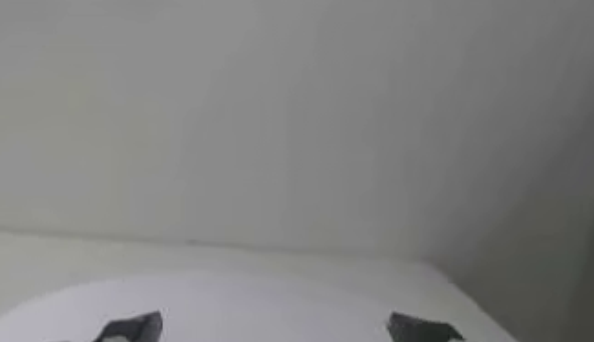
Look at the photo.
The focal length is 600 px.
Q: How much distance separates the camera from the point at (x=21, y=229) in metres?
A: 0.617 metres
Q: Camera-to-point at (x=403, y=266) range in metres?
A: 0.680 metres
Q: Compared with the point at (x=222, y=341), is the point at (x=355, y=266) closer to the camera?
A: No
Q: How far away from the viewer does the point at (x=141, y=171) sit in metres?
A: 0.626 metres
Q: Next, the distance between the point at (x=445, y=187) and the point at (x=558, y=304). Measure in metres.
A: 0.214 metres
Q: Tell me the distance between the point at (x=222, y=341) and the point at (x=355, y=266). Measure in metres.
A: 0.255 metres
